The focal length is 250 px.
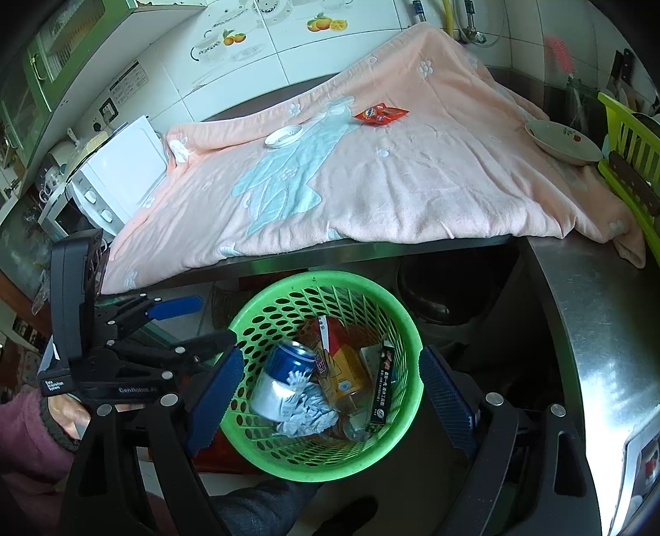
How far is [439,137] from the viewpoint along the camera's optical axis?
1.249ft

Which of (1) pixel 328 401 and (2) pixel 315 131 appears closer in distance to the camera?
(1) pixel 328 401

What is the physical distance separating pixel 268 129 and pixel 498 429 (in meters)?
0.734

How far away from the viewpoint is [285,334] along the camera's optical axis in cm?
42.2

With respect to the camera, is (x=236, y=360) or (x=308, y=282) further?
(x=308, y=282)

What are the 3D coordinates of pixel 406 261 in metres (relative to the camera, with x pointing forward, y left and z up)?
(0.687, -0.214, 0.053)

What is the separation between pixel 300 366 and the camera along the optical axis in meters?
0.331

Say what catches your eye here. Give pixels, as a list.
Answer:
- microwave (119, 177)

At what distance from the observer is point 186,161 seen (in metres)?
0.631

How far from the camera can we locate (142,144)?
50.8 cm

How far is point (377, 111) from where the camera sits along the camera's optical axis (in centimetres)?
46.3

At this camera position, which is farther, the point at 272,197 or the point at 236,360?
the point at 272,197

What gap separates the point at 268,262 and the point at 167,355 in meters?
0.199

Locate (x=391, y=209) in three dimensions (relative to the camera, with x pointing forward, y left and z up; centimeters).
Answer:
(28.6, -7.3, 8.3)

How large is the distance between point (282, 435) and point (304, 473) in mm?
128

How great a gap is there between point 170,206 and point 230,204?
230mm

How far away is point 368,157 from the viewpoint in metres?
0.386

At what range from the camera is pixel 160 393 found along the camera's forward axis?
0.381 ft
